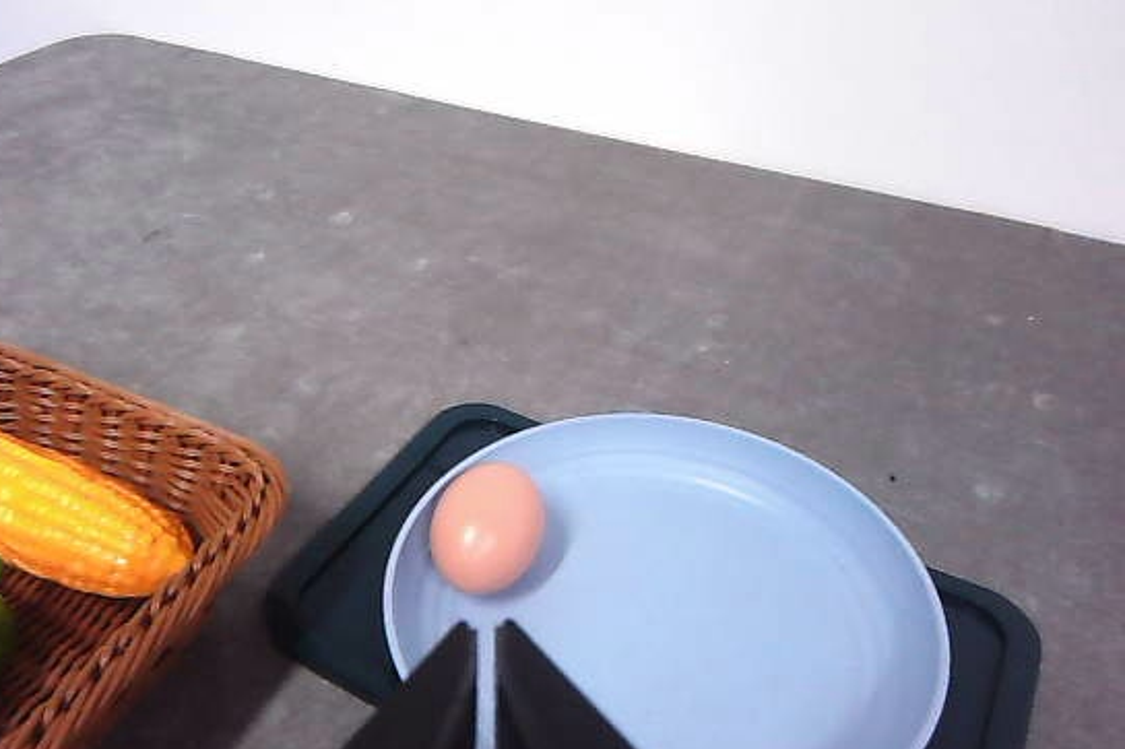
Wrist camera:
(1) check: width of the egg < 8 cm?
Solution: Yes
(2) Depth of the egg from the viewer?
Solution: 35.1 cm
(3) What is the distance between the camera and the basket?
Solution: 37.1 cm
